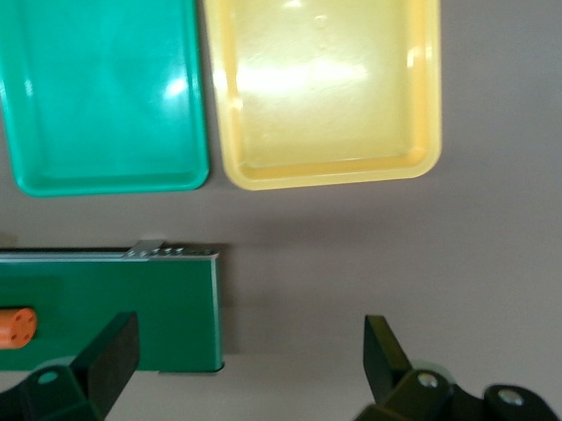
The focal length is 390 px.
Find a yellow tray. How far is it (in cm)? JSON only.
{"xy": [323, 30], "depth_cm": 46.8}
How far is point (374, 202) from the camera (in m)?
0.507
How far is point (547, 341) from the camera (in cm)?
53.7
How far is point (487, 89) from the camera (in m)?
0.476
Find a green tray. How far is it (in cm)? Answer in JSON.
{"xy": [91, 23], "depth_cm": 47.6}
